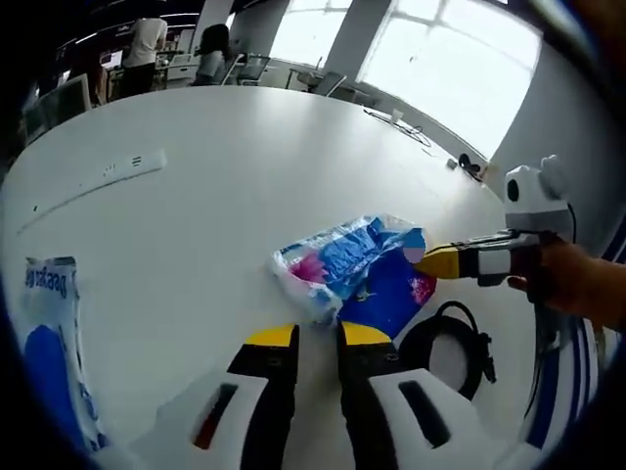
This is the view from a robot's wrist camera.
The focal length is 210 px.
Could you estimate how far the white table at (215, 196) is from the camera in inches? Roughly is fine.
approximately 7 inches

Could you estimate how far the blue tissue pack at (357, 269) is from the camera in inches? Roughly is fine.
approximately 6 inches

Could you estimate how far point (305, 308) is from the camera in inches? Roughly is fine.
approximately 5 inches

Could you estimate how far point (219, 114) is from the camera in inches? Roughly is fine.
approximately 13 inches

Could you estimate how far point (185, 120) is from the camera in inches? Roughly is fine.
approximately 11 inches

